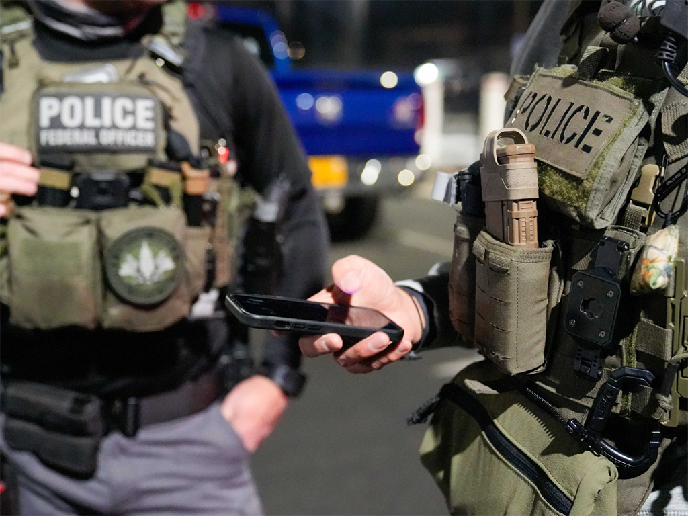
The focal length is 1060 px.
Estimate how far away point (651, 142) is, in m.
0.853
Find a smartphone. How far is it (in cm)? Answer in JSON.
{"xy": [310, 317], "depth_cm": 93.5}
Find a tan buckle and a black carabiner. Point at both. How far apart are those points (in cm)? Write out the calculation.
Tan buckle: at (647, 192), depth ≈ 83.9 cm
Black carabiner: at (604, 412), depth ≈ 85.7 cm
Difference in the image plane ≈ 17.9 cm
Depth difference = 85.7 - 83.9 = 1.8 cm
Total distance = √(difference in the image plane² + depth difference²) = √(17.9² + 1.8²) = 18.0 cm
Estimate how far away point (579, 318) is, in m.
0.868
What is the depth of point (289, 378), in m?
1.373
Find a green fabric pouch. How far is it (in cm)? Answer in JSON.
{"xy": [512, 304], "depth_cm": 89.4}
